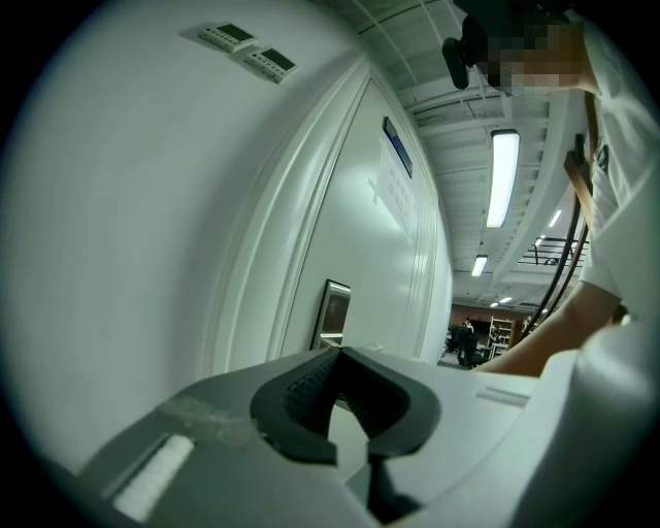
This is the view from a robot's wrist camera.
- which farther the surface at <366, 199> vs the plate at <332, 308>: The surface at <366, 199>
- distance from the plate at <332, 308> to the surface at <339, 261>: 9 centimetres
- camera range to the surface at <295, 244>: 23 centimetres
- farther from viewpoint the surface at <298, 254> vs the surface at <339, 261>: The surface at <339, 261>
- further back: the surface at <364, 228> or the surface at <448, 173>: The surface at <448, 173>
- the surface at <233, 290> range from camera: 15 centimetres
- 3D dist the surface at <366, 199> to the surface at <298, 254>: 24 centimetres
